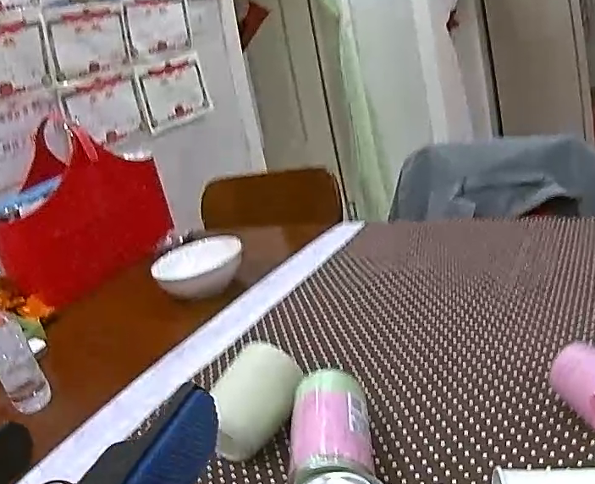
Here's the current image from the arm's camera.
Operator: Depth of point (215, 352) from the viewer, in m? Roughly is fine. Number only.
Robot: 0.68
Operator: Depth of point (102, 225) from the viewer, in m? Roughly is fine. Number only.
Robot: 1.10
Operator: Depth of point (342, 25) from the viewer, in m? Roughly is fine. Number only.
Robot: 2.39
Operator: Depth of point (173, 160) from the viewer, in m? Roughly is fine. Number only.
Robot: 1.56
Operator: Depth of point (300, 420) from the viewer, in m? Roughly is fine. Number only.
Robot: 0.42
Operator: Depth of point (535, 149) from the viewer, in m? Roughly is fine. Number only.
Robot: 1.03
